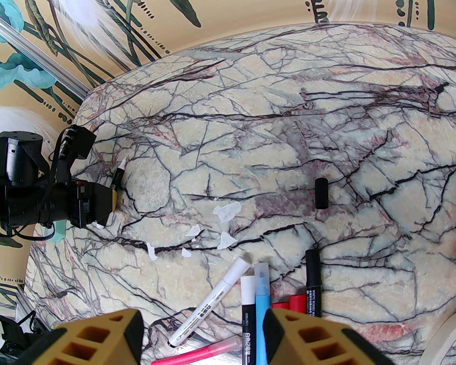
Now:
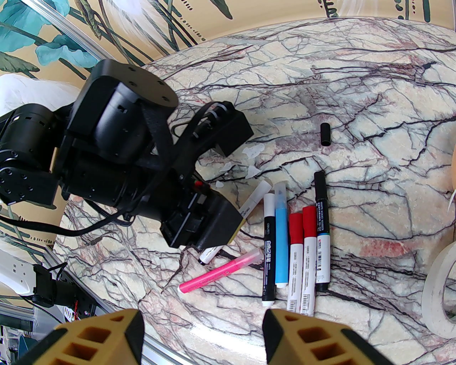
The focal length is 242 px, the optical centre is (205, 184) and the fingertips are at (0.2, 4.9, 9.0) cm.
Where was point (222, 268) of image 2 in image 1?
[195, 353]
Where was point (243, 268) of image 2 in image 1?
[219, 355]
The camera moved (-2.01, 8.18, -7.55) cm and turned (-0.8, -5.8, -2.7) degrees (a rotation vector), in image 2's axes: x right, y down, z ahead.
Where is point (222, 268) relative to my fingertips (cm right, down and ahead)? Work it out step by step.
Same point in image 1: (195, 353)
Lens distortion: too large to triangulate
Estimated depth ~ 29.9 cm
Right of the camera ~ 2.2 cm
Down from the camera ~ 10.8 cm
Offset = (right, down, depth) - fingertips = (2.2, 10.8, 29.9) - (0.2, 4.9, 9.0) = (2.0, 5.9, 20.9) cm
Between the fingers? no
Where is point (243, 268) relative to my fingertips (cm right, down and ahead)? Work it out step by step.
Same point in image 1: (219, 355)
Lens distortion: too large to triangulate
Estimated depth ~ 29.6 cm
Right of the camera ~ 4.9 cm
Down from the camera ~ 10.9 cm
Offset = (right, down, depth) - fingertips = (4.9, 10.9, 29.6) - (0.2, 4.9, 9.0) = (4.7, 6.0, 20.6) cm
Between the fingers? no
